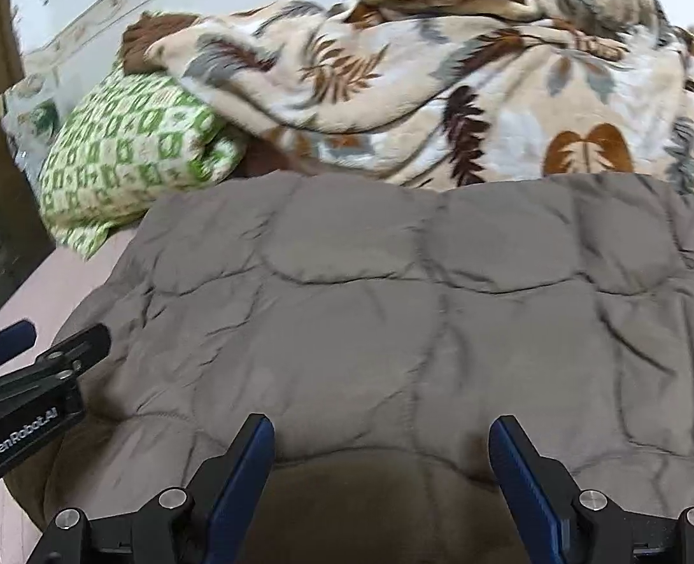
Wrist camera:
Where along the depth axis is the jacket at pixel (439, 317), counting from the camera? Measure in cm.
17.6 cm.
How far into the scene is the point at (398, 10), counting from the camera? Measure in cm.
47.4 cm.
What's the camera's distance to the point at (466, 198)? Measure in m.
0.226 m.
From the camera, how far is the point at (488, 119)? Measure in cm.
39.0 cm.
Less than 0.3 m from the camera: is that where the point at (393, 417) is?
Yep.
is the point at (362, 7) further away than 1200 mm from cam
Nope.
